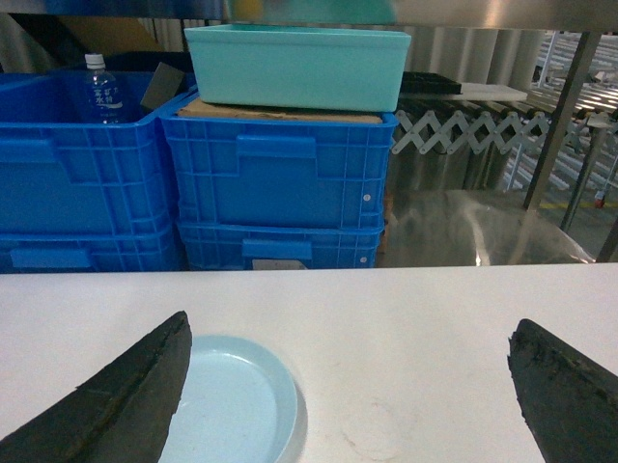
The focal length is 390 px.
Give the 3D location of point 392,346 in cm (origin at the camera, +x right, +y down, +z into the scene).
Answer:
(9.1, 12.2, 44.7)

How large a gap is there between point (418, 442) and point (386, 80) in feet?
1.45

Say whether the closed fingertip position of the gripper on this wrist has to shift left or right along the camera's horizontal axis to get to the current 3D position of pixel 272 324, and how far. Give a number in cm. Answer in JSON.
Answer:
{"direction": "left", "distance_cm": 5.9}

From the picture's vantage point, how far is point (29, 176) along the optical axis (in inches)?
19.15

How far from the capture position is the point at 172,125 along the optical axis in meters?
0.50

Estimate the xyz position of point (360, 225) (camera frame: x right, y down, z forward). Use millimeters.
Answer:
(69, -24, 574)

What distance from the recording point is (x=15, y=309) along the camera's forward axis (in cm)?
48.1

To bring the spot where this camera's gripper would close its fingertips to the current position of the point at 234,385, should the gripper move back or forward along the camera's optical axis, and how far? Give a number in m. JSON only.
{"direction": "forward", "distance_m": 0.286}

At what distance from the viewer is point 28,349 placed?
428 millimetres

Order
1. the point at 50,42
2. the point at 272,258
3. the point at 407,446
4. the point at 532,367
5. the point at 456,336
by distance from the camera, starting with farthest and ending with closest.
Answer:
1. the point at 50,42
2. the point at 272,258
3. the point at 456,336
4. the point at 407,446
5. the point at 532,367

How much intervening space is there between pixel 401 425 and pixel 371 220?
0.968ft

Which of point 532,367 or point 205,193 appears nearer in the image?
point 532,367

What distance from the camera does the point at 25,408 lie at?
0.36 m

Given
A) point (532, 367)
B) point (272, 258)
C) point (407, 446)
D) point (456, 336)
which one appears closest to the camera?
point (532, 367)

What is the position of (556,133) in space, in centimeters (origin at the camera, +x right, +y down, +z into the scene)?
(72.9, -32.5, 115.4)

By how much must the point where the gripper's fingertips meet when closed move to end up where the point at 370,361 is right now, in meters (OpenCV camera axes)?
(0.053, 0.109, 0.324)

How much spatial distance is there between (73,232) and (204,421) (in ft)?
1.13

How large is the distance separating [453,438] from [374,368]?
100mm

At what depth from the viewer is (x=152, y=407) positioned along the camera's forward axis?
80mm

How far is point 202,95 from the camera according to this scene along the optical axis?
56.8 centimetres

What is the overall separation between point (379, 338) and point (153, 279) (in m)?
0.32

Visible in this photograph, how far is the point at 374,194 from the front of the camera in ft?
1.82

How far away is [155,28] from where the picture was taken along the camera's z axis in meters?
1.67

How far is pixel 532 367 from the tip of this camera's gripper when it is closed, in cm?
4.4

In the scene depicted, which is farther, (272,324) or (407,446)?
(272,324)

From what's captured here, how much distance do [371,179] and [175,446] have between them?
0.39 meters
